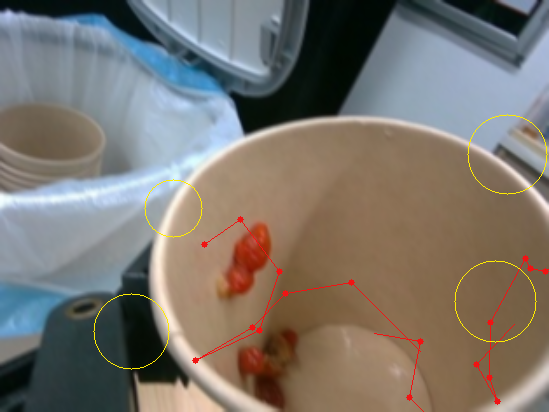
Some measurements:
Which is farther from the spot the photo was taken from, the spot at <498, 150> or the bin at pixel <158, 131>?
The spot at <498, 150>.
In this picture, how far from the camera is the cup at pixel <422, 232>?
116 millimeters.
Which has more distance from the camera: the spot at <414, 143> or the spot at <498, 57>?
The spot at <498, 57>.
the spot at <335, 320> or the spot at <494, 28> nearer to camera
The spot at <335, 320>.
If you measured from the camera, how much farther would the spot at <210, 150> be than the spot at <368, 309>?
70 millimeters.
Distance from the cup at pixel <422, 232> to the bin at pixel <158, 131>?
257 millimeters.
